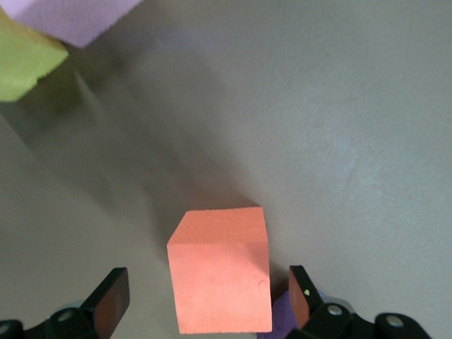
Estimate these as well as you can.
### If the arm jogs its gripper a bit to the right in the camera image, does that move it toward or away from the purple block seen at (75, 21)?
away from

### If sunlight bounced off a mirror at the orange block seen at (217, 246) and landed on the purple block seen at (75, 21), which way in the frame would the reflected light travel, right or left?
left

